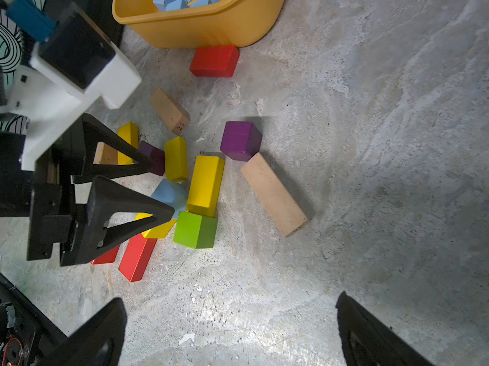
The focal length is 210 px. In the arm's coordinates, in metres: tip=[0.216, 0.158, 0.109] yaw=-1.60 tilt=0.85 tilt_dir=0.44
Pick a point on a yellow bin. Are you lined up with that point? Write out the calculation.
Yellow bin: pixel (199, 29)
Going straight down, the gripper lands at: (283, 281)
Offset right in the picture ≈ -0.067 m
Offset up in the picture ≈ 0.249 m
Picture right, in the arm's axes = (cos(yaw), sin(yaw)) = (cos(-1.60), sin(-1.60)) = (-0.029, -1.000)
Picture up, in the arm's axes = (-sin(yaw), cos(yaw)) = (1.000, -0.029)
Move = offset right × picture right + offset up × picture up = -0.067 × (-0.029, -1.000) + 0.249 × (1.000, -0.029) = (0.251, 0.060) m
New position = tip + move = (0.216, 0.158) + (0.251, 0.060) = (0.467, 0.218) m
Distance to move = √(0.251² + 0.060²) = 0.258 m
Lined up (within 0.02 m)? 0.258 ≥ 0.02, so no
